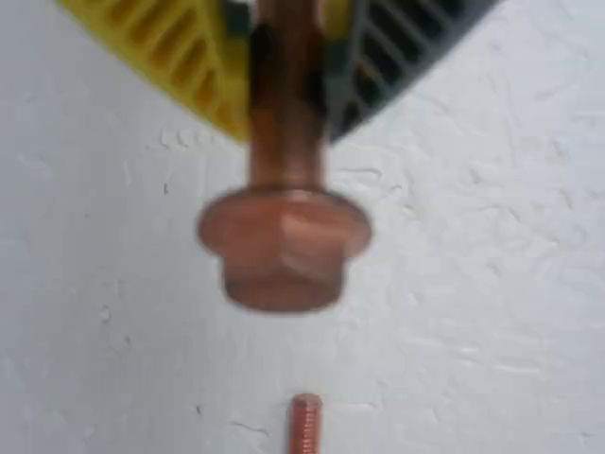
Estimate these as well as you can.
- the point at (337,396) range from camera: 24.0cm
- distance from camera to the point at (285,322): 25.1cm
- 3D distance between the point at (327,437) and the point at (45,439): 15.9cm
- distance camera to the point at (30,439): 24.4cm
